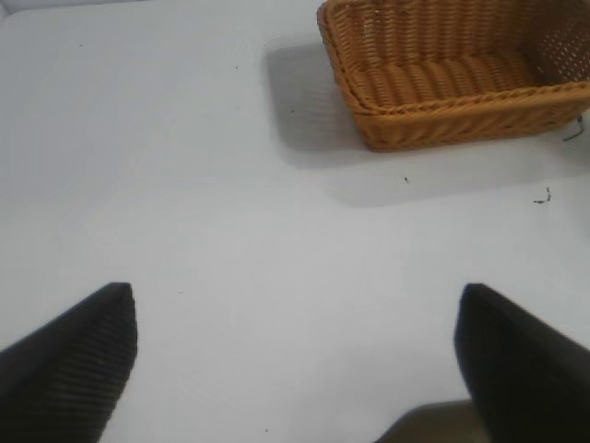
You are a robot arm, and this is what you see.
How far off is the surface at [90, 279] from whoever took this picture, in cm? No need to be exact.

38 centimetres

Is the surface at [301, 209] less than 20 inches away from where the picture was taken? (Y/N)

Y

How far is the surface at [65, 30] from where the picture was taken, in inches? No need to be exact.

22 inches

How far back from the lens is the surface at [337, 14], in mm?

465 millimetres

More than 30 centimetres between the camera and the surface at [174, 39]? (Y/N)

Y

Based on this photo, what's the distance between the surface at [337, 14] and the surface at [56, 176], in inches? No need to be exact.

12 inches

